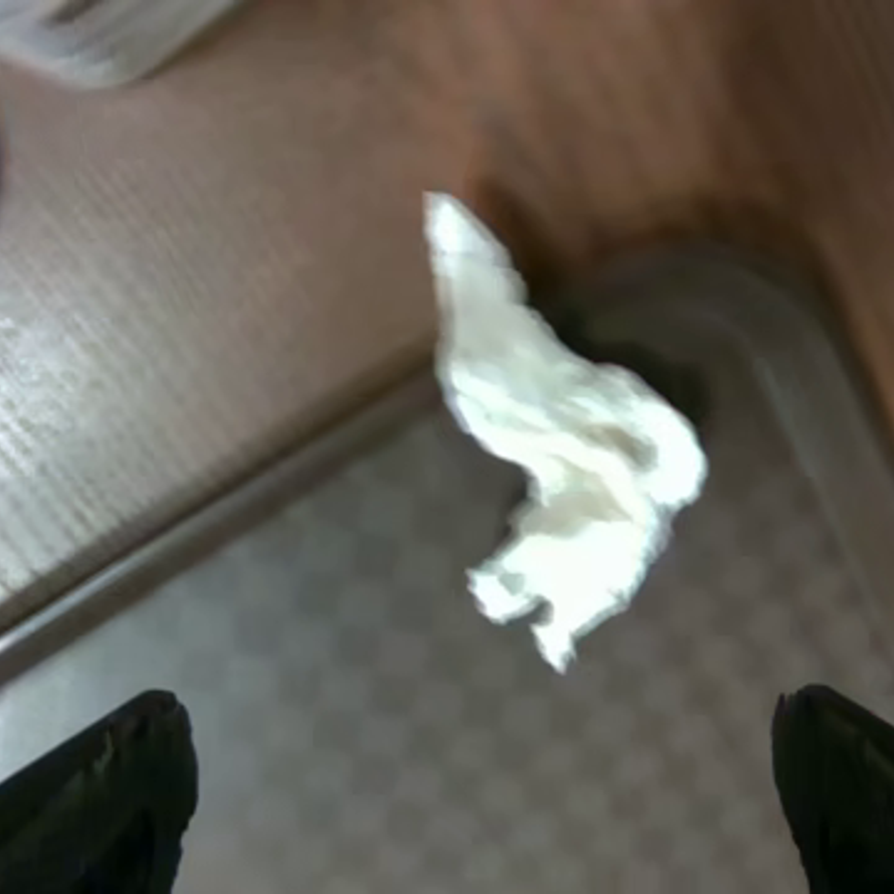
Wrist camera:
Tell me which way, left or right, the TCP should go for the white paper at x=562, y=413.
Right
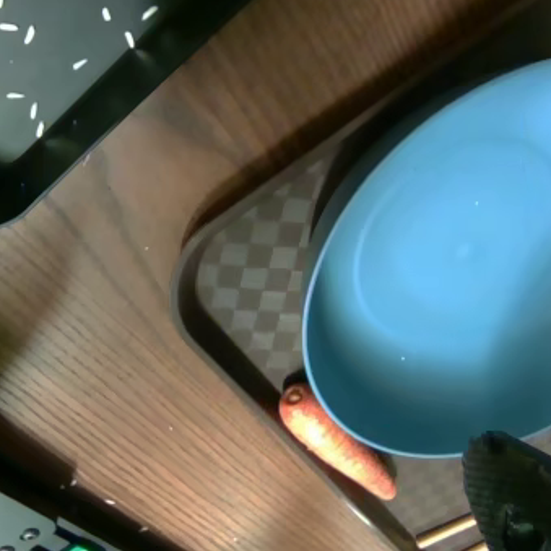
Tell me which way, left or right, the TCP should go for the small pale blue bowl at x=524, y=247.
Right
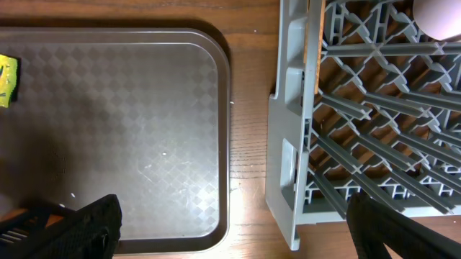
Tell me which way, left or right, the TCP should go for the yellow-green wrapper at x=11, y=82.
Left
